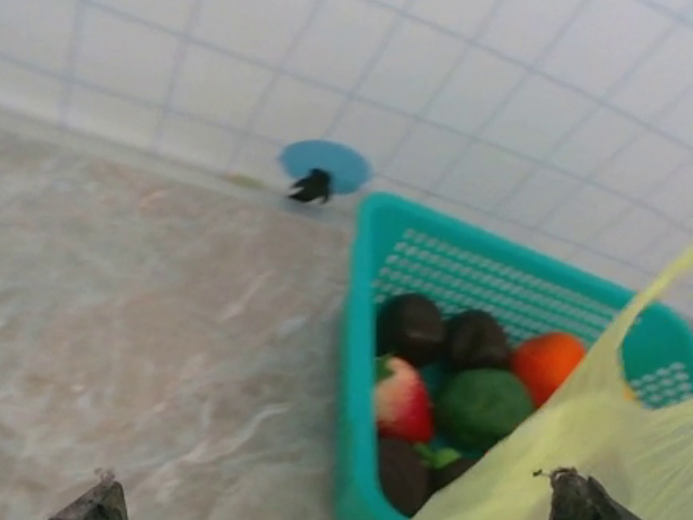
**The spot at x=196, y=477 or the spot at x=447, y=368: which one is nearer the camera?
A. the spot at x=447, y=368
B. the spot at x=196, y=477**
B

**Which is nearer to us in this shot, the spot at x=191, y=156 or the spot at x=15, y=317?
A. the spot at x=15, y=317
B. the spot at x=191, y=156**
A

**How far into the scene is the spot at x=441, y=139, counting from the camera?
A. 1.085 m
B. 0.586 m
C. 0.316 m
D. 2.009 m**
B

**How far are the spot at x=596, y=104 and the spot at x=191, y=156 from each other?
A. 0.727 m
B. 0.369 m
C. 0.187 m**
B

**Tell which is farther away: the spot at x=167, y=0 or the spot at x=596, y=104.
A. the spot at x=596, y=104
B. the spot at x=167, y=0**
A

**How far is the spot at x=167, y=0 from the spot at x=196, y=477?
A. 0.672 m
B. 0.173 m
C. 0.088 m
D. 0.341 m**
D

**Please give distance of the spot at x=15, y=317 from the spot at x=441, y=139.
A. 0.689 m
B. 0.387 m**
B

